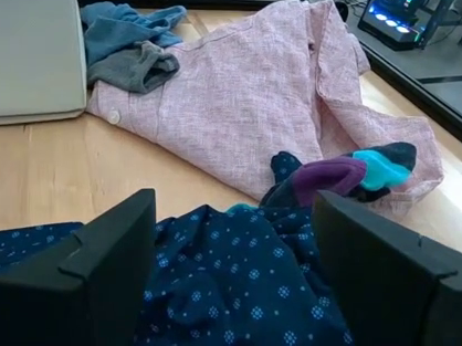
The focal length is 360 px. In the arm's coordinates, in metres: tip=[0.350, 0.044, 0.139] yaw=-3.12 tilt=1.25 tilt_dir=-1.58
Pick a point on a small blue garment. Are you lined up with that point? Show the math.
Small blue garment: pixel (119, 27)
Spot straight below the gripper: (203, 331)
Error right in the image ≈ -0.094 m
Error up in the image ≈ 0.334 m
Image right, in the arm's axes = (cos(yaw), sin(yaw)) = (cos(-3.12), sin(-3.12)) = (-1.000, -0.022)
Image up, in the arm's axes = (-sin(yaw), cos(yaw)) = (0.022, -1.000)
Move = error right * image right + error up * image up = -0.094 * (-1.000, -0.022) + 0.334 * (0.022, -1.000) = (0.101, -0.332) m
New position = tip + move = (0.350, 0.044) + (0.101, -0.332) = (0.451, -0.288) m
Distance to move = sqrt(0.101^2 + (-0.332)^2) = 0.347 m
Lined up (within 0.02 m)? 0.347 >= 0.02, so no
